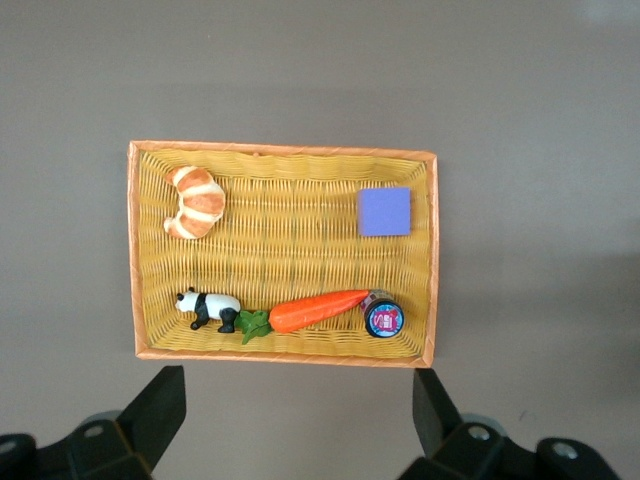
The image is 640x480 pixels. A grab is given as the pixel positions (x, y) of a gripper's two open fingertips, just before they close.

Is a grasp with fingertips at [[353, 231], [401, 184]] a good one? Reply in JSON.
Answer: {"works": true}

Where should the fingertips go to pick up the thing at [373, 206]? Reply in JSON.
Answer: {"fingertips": [[350, 212], [412, 211]]}

